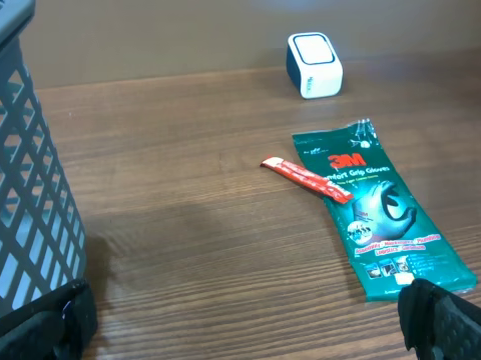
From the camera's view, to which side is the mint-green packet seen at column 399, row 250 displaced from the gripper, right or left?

Right

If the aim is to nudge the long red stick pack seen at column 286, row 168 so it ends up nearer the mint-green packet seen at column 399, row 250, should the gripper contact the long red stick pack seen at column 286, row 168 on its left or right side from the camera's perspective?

Left

